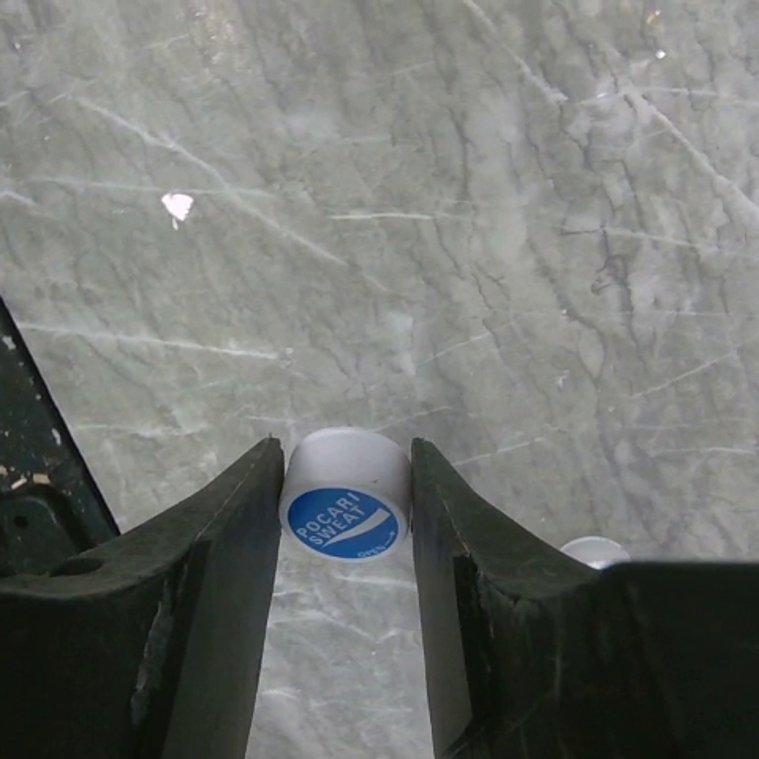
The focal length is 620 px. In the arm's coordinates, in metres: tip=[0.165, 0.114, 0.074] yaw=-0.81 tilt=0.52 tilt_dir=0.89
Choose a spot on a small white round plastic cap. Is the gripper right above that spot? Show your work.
Small white round plastic cap: at (347, 490)
Where the gripper would land: (344, 453)
Gap right in the picture ≈ 0.003 m
Gap up in the picture ≈ 0.000 m
Picture right, in the arm's axes = (cos(yaw), sin(yaw)) = (cos(-0.81), sin(-0.81)) = (0.689, -0.724)
Picture up, in the arm's axes = (-sin(yaw), cos(yaw)) = (0.724, 0.689)
Move = gap right · picture right + gap up · picture up = 0.003 · (0.689, -0.724) + 0.000 · (0.724, 0.689) = (0.002, -0.002) m
Goal = tip + move = (0.165, 0.114) + (0.002, -0.002) = (0.167, 0.112) m
Length of the move = √(0.002² + (-0.002)²) = 0.003 m
Lined up (within 0.02 m)? 0.003 < 0.02, so yes
